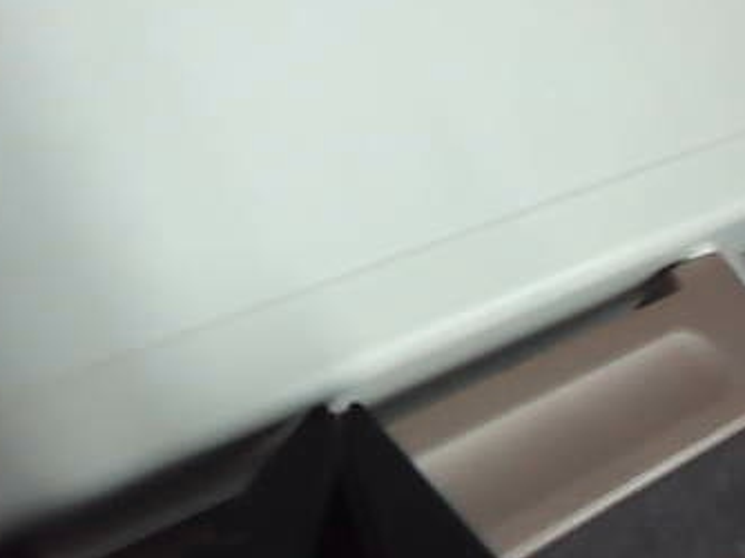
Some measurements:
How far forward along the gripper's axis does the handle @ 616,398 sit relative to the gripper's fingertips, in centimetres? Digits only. 2.4
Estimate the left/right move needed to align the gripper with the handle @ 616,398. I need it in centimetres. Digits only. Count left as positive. -3.9
